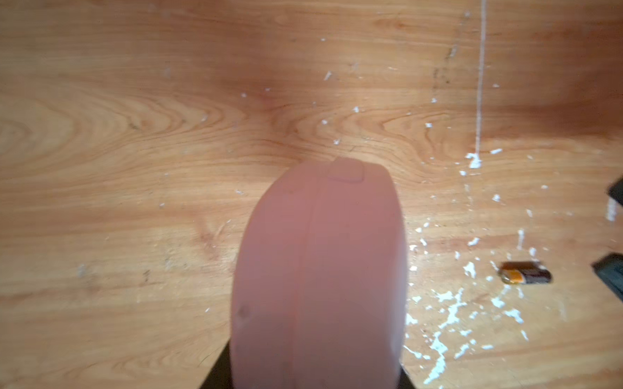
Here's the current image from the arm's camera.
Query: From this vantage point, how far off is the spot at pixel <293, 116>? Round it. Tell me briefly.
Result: In this image, the depth of the spot at pixel <293, 116> is roughly 18 cm.
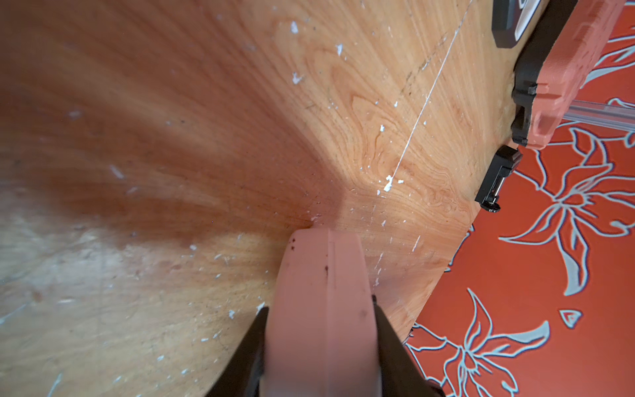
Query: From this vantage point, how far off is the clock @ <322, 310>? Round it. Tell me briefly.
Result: In this image, the depth of the clock @ <322, 310> is roughly 8 cm.
